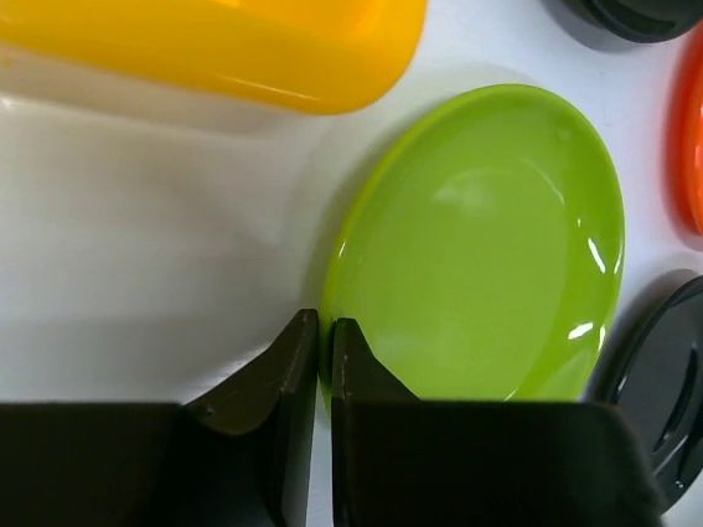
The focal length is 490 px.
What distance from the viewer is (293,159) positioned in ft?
0.47

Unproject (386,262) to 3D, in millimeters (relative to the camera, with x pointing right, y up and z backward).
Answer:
(11, 0, -161)

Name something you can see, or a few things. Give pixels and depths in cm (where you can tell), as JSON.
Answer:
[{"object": "yellow plastic bin", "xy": [196, 31]}, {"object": "lime green plate", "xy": [481, 254], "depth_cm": 18.3}]

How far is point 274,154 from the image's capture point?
0.14 meters

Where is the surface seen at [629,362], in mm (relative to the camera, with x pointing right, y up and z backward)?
(139, -50, -242)

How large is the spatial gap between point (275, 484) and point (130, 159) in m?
0.09

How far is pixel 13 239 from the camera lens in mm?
109

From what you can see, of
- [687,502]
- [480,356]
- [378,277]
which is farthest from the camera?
[687,502]

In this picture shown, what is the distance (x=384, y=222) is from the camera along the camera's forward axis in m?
0.16

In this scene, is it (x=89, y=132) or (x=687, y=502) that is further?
(x=687, y=502)

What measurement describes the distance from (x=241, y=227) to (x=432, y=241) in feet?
0.22

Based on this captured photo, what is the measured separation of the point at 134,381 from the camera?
130 millimetres

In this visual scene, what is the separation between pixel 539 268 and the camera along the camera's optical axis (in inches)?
7.95

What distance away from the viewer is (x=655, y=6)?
0.20 meters

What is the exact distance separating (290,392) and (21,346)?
7.3 centimetres

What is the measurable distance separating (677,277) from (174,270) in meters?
0.28

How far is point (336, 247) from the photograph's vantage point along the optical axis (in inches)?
5.97

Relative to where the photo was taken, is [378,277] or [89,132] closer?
[89,132]
